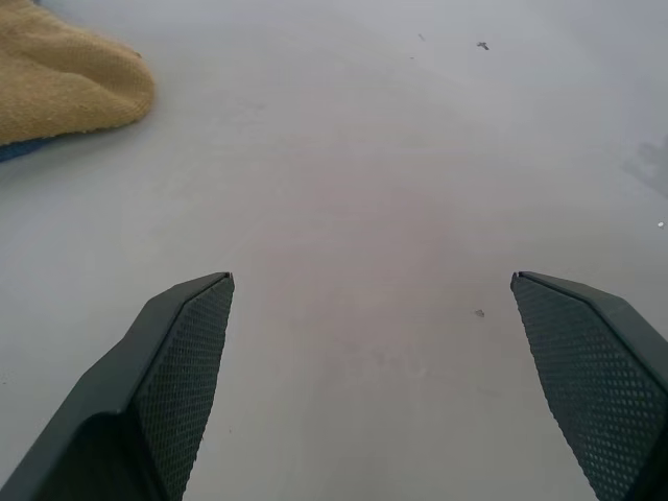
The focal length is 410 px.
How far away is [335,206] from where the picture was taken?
0.157 m

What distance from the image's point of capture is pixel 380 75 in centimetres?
20.4

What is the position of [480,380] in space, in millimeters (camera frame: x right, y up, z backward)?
(43, -38, -120)

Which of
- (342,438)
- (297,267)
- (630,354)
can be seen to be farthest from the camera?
(297,267)

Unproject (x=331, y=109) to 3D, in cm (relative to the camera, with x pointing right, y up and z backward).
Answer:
(-0.1, 6.5, -18.7)

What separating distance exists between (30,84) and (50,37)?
0.029 meters

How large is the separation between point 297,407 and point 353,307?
0.037 m

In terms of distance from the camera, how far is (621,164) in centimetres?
18.9

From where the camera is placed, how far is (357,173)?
0.167 m

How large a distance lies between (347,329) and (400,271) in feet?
0.096

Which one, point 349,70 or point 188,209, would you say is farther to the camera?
point 349,70

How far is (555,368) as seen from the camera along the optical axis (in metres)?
0.083

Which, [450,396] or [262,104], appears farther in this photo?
[262,104]

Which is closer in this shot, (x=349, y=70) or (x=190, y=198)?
(x=190, y=198)

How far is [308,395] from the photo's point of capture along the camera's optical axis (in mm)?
113

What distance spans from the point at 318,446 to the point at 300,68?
170mm

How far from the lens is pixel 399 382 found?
12.2 cm

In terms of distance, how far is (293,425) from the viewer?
0.106m

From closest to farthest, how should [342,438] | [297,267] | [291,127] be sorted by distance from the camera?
[342,438]
[297,267]
[291,127]

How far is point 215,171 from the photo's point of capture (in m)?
0.160

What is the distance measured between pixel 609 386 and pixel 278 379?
76 mm

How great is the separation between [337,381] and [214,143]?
0.108 metres

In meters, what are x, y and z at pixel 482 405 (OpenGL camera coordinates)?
(0.042, -0.044, -0.116)
